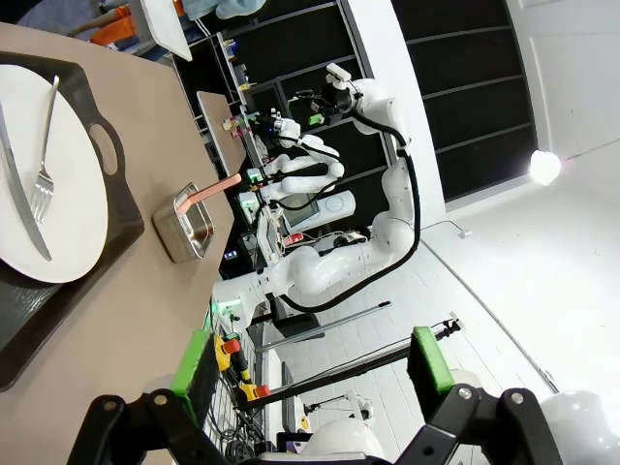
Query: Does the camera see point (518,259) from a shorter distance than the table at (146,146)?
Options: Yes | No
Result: No
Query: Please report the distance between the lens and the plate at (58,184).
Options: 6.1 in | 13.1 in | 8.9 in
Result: 13.1 in
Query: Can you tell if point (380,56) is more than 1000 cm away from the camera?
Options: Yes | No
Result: No
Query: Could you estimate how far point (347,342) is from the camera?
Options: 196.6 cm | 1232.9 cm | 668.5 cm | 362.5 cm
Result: 362.5 cm
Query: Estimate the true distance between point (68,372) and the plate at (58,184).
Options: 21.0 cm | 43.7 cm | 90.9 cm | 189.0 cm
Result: 21.0 cm
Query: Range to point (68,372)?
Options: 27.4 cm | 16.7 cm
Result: 27.4 cm
